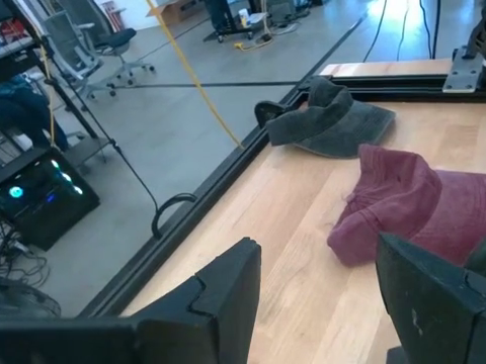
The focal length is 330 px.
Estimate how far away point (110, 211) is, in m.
2.188
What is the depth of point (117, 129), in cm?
328.2
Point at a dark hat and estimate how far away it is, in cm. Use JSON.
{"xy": [328, 115], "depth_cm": 54.3}
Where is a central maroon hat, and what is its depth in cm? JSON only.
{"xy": [426, 206], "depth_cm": 35.4}
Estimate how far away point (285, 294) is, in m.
0.372
